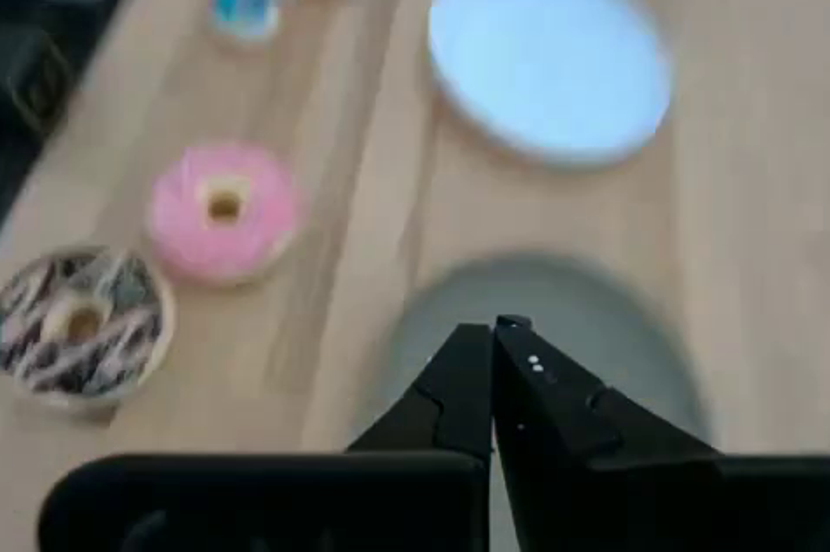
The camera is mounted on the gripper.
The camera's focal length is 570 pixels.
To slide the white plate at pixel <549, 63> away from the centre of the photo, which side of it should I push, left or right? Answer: left
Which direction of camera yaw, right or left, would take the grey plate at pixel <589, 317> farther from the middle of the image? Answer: left
